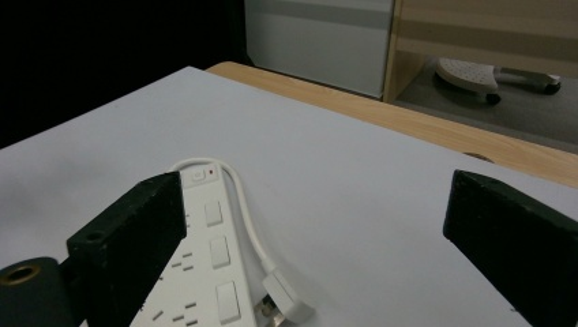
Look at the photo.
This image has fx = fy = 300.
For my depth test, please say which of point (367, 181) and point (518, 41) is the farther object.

point (518, 41)

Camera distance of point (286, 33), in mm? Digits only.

1583

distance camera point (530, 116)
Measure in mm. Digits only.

1406

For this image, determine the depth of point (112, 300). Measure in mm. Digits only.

60

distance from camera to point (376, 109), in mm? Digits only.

476

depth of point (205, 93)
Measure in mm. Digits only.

524

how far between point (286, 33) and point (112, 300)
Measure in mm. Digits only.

1686

